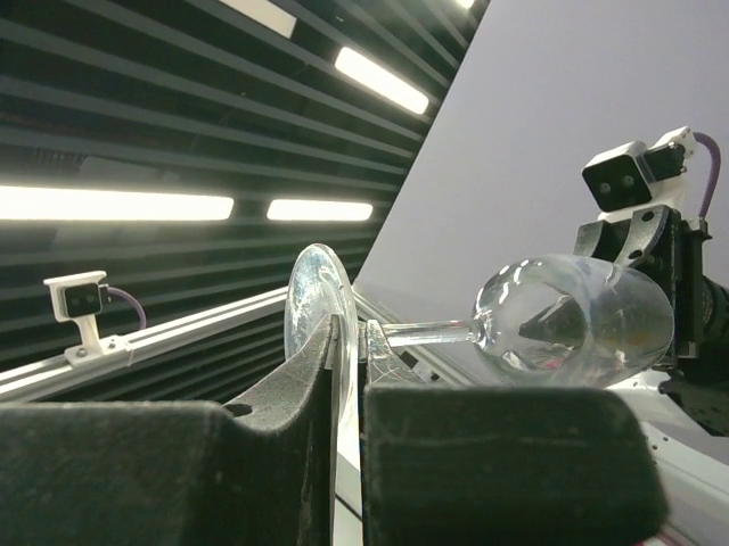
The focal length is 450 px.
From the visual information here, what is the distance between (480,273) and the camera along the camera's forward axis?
859 mm

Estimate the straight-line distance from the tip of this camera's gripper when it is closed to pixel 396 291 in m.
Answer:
0.814

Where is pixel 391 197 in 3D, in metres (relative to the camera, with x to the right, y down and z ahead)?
(0.148, -0.592, 3.660)

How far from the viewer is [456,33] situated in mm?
3016

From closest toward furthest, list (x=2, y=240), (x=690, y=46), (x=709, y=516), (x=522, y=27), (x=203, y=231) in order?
(x=709, y=516) → (x=690, y=46) → (x=522, y=27) → (x=2, y=240) → (x=203, y=231)

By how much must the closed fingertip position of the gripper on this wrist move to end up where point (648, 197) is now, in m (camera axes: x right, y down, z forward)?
(0.197, -0.068, 0.163)

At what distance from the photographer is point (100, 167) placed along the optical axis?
5.362 feet

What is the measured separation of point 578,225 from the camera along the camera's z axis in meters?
0.760

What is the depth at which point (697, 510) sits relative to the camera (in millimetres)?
603

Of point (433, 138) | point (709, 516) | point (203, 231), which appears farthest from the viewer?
point (203, 231)

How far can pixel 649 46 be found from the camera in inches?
26.61

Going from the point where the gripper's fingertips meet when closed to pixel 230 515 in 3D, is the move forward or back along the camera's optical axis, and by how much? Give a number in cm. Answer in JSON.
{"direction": "back", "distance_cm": 11.4}

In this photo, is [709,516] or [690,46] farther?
[690,46]

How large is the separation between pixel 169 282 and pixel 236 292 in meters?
0.537

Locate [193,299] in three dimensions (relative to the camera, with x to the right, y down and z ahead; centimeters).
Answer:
(-99.1, 16.5, 245.8)

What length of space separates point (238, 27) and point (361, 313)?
134.8 cm

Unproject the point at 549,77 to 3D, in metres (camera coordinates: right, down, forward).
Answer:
(0.300, -0.327, 0.756)

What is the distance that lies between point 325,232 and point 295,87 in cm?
118.9

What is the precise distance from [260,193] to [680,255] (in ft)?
7.587

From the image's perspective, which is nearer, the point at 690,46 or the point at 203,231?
the point at 690,46

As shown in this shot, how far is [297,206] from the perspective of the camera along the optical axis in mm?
2680

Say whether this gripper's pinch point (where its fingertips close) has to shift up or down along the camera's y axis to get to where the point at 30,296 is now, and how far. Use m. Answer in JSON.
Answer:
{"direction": "down", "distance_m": 0.086}

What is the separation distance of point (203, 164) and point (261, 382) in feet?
6.765

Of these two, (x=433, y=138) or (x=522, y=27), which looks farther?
(x=433, y=138)

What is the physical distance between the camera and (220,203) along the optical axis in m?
2.135

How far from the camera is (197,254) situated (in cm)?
229.1

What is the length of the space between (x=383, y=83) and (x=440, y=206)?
2033mm
